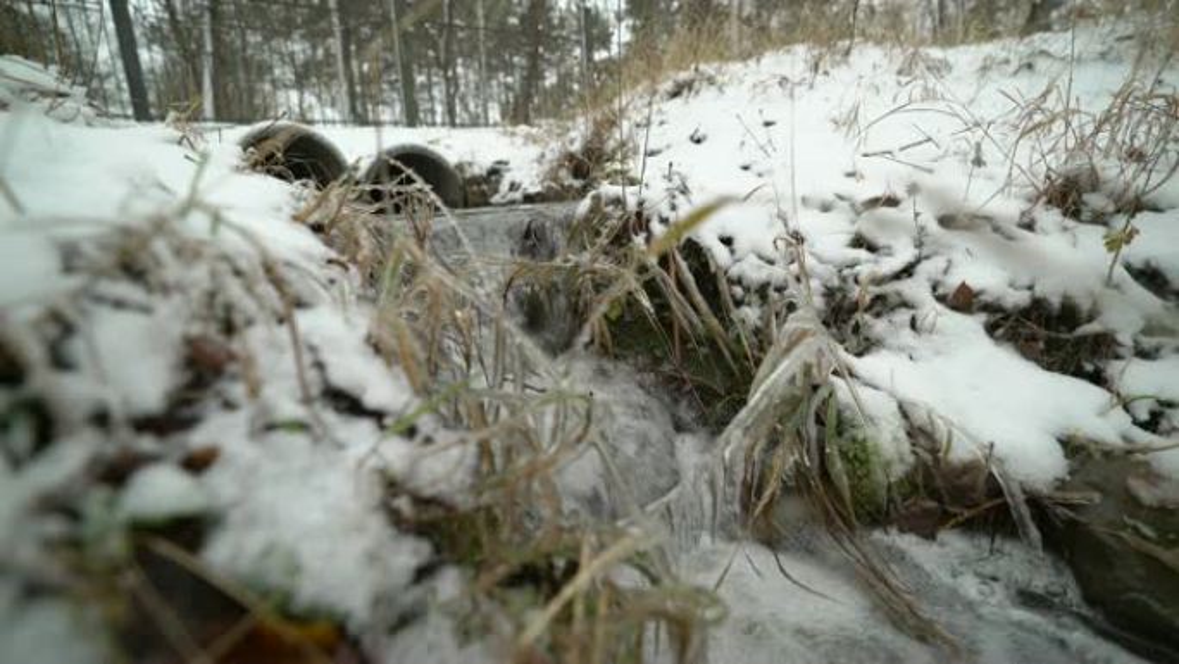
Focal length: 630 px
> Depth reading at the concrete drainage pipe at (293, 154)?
4.39 metres.
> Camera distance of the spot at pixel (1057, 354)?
2.33 metres.
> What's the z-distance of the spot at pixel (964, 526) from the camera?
2.11 metres.
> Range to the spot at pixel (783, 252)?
2.63 metres.
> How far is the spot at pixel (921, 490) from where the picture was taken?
2.11 metres.
